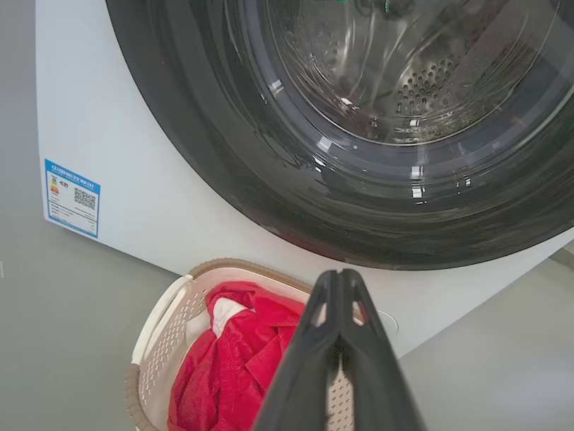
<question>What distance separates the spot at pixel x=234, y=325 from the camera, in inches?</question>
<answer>17.9 in</answer>
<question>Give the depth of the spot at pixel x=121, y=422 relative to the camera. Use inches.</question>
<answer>16.6 in</answer>
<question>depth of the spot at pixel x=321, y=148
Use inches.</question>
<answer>16.0 in</answer>
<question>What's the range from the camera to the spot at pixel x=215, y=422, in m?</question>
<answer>0.396 m</answer>
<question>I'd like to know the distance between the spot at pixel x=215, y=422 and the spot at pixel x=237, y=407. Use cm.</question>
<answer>2.7 cm</answer>
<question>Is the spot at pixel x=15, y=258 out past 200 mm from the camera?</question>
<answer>Yes</answer>
